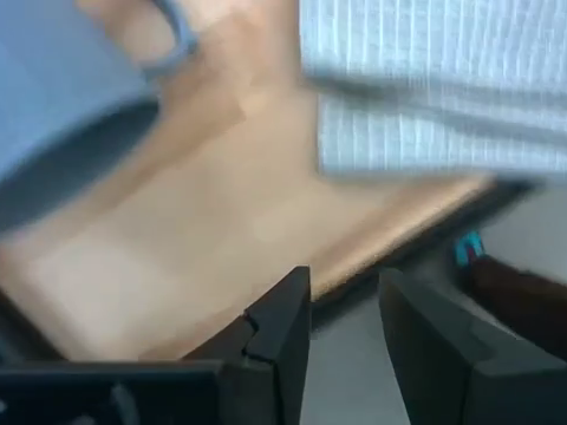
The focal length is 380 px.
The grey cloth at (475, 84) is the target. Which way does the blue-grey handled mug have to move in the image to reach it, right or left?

right

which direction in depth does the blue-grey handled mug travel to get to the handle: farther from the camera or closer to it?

farther

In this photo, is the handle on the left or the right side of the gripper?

left

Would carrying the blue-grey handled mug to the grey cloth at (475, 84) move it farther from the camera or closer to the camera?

farther

